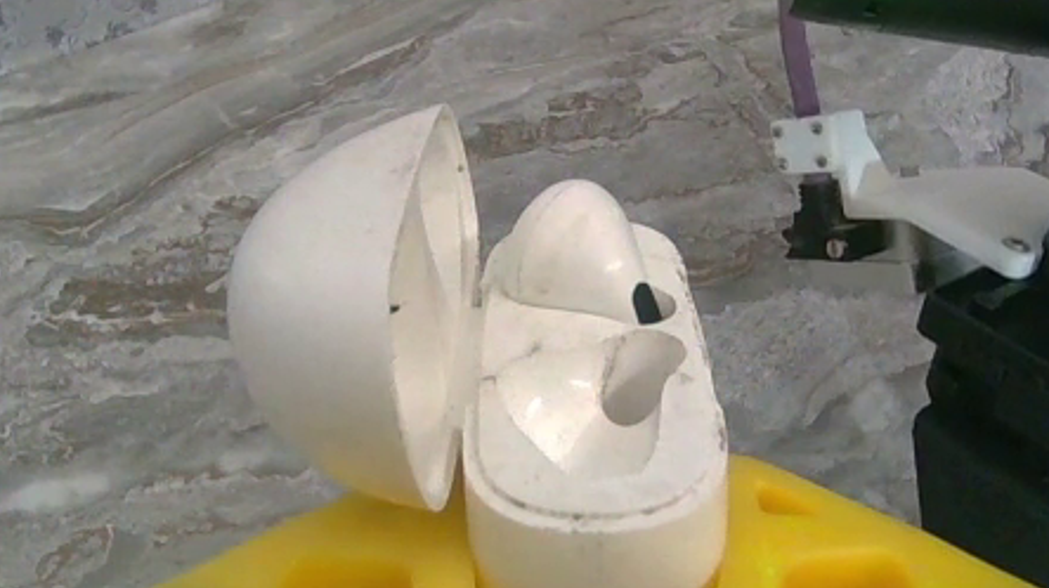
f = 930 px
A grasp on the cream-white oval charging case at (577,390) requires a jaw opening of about 4.6 centimetres.
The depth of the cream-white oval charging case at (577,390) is 7.5 centimetres.
